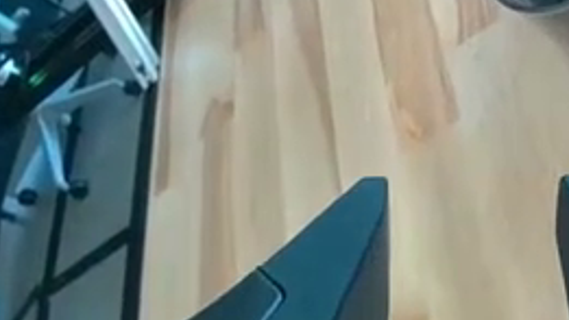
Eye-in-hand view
> Depth to pixel (46, 234), please.
1) 2749 mm
2) 12562 mm
3) 5877 mm
4) 1286 mm
1) 2749 mm
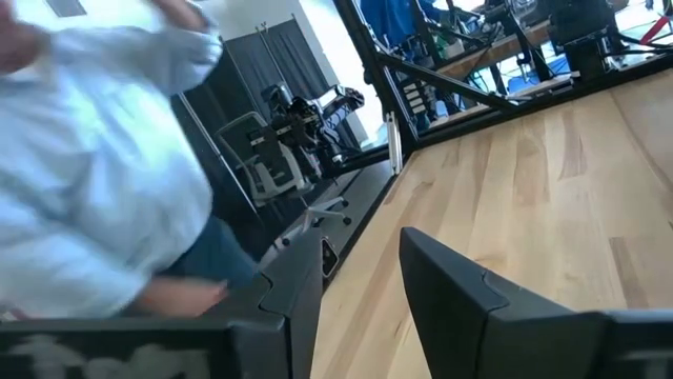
> Depth to pixel (569, 204), please.
1) 723 mm
2) 382 mm
3) 202 mm
4) 106 mm
2) 382 mm
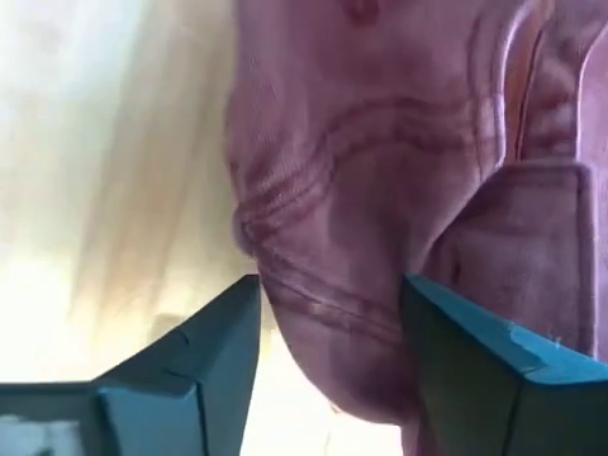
> Depth to pixel (536, 342), please.
1) 106 mm
2) 71 mm
3) 157 mm
2) 71 mm
